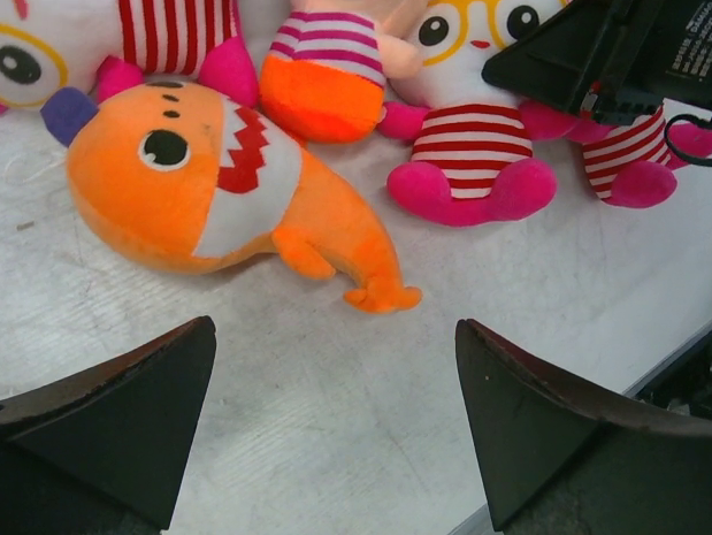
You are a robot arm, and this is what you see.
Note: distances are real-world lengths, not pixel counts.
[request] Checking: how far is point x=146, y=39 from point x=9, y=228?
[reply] About 14.5 cm
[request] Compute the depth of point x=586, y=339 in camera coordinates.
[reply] About 40.9 cm
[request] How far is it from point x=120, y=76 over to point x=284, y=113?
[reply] About 10.1 cm
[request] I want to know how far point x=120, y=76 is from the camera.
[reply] About 27.4 cm
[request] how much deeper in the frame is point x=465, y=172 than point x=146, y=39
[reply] About 4.7 cm
